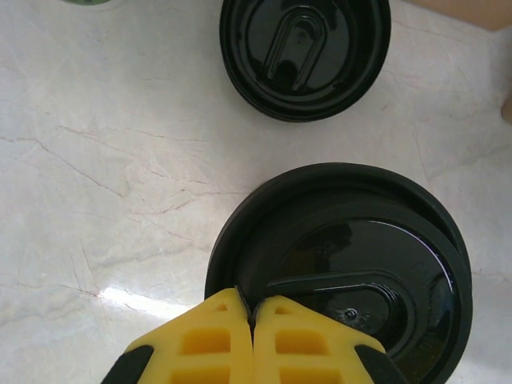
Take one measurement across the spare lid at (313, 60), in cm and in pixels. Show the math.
Real size ≈ 8.5 cm
Edge pixels: (223, 60), (383, 60)
Size in pixels = 383 − 223 = 160 px
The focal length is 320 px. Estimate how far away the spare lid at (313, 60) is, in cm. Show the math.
Depth = focal length × real size / size in pixels = 320 × 8.5 / 160 = 17.0 cm
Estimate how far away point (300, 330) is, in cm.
7.1
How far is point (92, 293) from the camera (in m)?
0.20
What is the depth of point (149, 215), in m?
0.20
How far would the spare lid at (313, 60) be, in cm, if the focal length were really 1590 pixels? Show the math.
Depth = focal length × real size / size in pixels = 1590 × 8.5 / 160 = 84.5 cm
